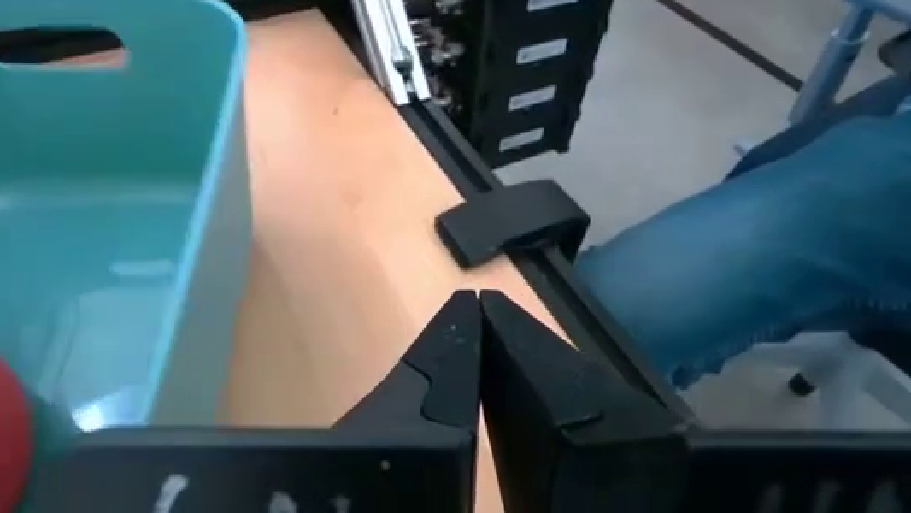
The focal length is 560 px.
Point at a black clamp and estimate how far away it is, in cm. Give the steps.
Location: (525, 216)
Edges: (436, 229), (588, 217)
Span in pixels = √((588 - 436)² + (229 - 217)²) = 152 px
Real span ≈ 6.2 cm
Distance from the camera = focal length × real span / span in pixels = 560 × 6.2 / 152 = 22.8 cm
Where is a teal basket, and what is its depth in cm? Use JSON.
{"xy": [62, 180], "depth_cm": 21.8}
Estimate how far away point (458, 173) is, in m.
0.244
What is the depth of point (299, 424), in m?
0.166
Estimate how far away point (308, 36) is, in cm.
31.7
